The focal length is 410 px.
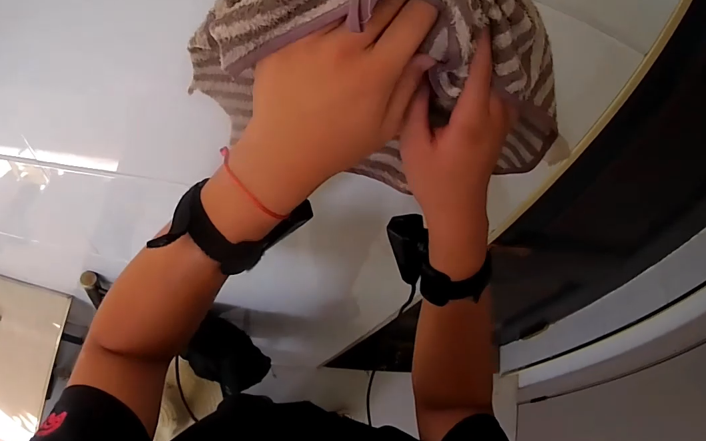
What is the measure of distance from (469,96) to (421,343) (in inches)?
9.93

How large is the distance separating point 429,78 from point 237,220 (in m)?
0.162

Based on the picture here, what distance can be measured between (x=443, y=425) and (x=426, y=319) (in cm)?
11.5

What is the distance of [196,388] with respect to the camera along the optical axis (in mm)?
997

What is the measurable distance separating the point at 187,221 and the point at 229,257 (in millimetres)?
39

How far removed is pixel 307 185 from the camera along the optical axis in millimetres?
256

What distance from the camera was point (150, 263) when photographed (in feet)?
0.938

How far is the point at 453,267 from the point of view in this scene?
0.337 metres

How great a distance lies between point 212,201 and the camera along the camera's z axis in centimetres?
26.5

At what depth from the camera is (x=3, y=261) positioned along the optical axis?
0.928 meters

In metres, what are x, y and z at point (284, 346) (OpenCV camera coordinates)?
(-0.251, 0.496, 1.538)

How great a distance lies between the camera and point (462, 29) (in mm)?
203

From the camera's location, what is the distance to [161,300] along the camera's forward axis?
28.7 cm

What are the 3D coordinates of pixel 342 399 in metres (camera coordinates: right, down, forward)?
(-0.006, 0.712, 1.532)

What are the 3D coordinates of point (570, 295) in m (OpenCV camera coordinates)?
(0.777, 0.263, 1.271)

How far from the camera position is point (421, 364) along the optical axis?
41.2cm
